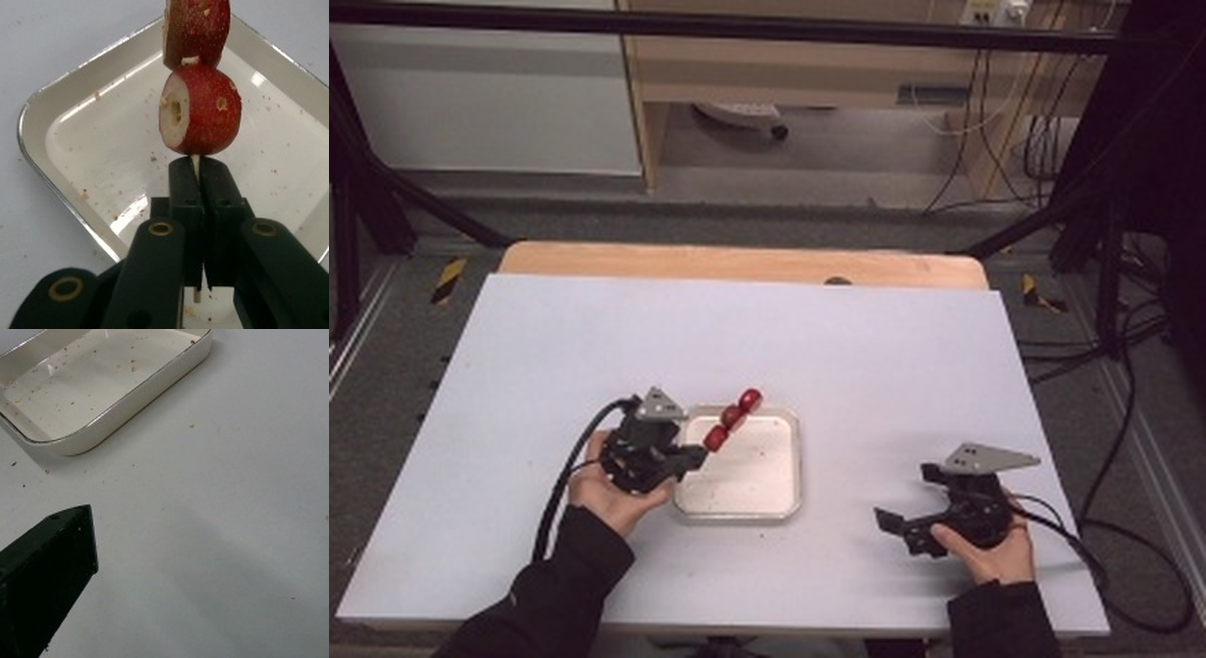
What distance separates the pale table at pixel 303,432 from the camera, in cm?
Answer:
It's 14.4 cm away.
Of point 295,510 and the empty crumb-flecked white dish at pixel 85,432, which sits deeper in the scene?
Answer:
The empty crumb-flecked white dish at pixel 85,432, I'd say.
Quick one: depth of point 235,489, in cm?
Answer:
Point 235,489 sits about 13.8 cm away.
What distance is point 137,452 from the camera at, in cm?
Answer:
I'd estimate 17.4 cm.
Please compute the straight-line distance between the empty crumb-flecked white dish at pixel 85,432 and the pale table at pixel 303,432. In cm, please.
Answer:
Roughly 11.7 cm.
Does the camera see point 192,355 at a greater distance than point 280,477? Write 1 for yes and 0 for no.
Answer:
1
